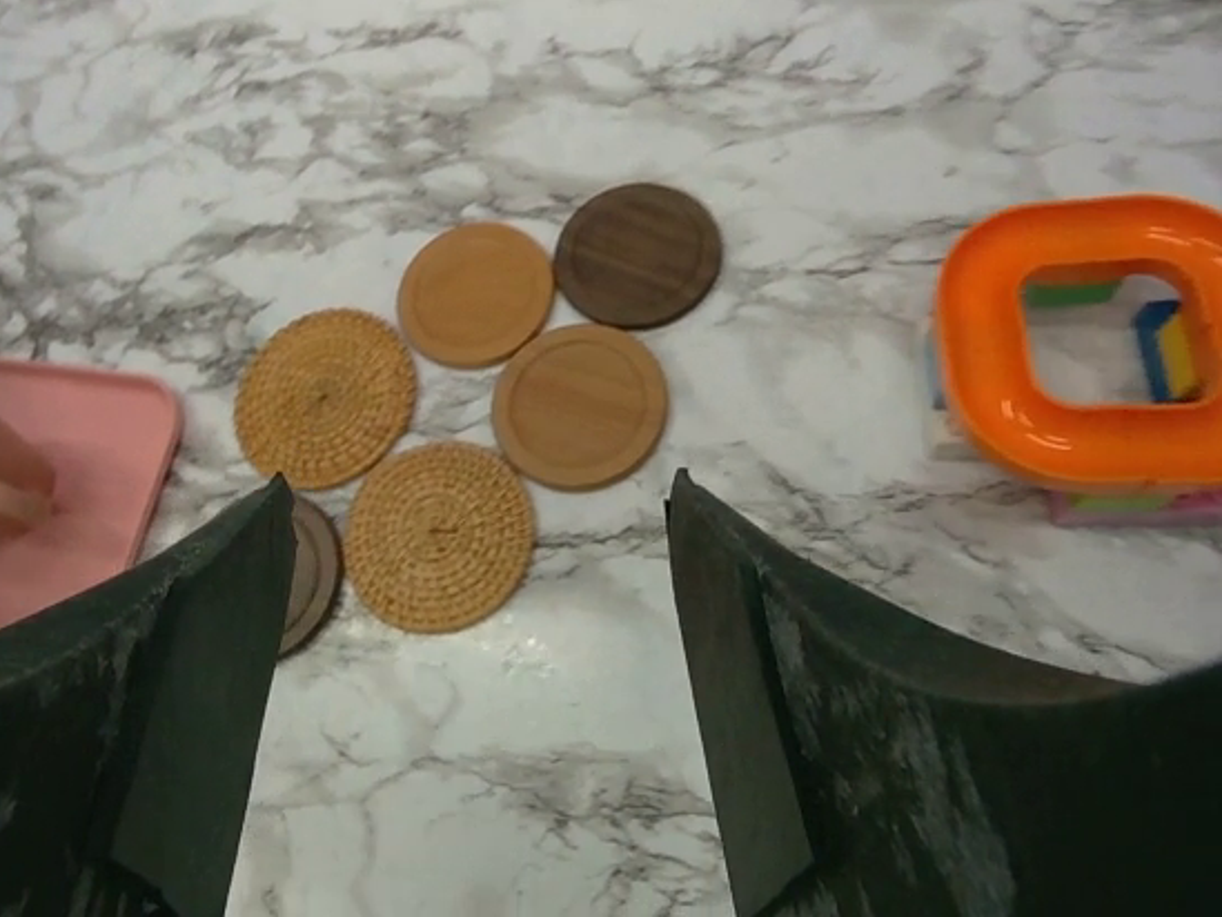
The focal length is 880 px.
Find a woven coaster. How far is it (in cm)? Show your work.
Location: (444, 517)
Edges: (439, 444), (439, 630)
Size in pixels = 630 - 444 = 186 px
True size ≈ 9.4 cm
Depth = focal length · true size / size in pixels = 880 · 9.4 / 186 = 44.5 cm
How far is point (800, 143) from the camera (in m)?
0.482
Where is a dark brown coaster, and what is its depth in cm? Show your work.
Location: (639, 248)
Edges: (555, 255), (720, 255)
Size in pixels = 720 - 555 = 165 px
True size ≈ 8.9 cm
Depth = focal length · true size / size in pixels = 880 · 8.9 / 165 = 47.5 cm
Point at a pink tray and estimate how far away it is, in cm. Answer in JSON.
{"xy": [105, 428], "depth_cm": 51.3}
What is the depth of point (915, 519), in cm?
39.1
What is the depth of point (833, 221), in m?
0.459
